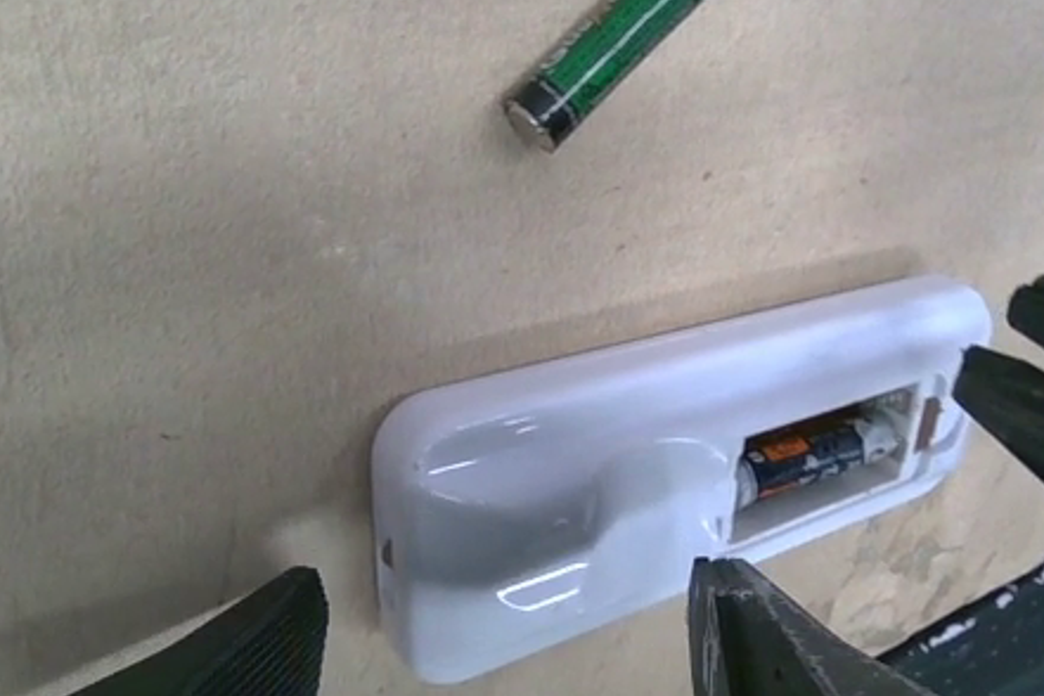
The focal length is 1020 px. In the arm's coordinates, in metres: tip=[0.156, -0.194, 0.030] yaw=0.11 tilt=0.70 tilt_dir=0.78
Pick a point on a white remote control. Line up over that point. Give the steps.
White remote control: pixel (574, 505)
Where the gripper would land: (503, 559)
Gap right in the picture ≈ 0.013 m
Gap up in the picture ≈ 0.006 m
Picture right, in the arm's axes = (cos(yaw), sin(yaw)) = (cos(0.11), sin(0.11)) = (0.994, 0.110)
Picture up, in the arm's axes = (-sin(yaw), cos(yaw)) = (-0.110, 0.994)
Move = gap right * picture right + gap up * picture up = 0.013 * (0.994, 0.110) + 0.006 * (-0.110, 0.994) = (0.012, 0.007) m
Target = tip + move = (0.156, -0.194) + (0.012, 0.007) = (0.168, -0.187) m
Length of the move = sqrt(0.012^2 + 0.007^2) = 0.014 m
Lined up before moving (within 0.02 m)? 0.014 < 0.02, so yes
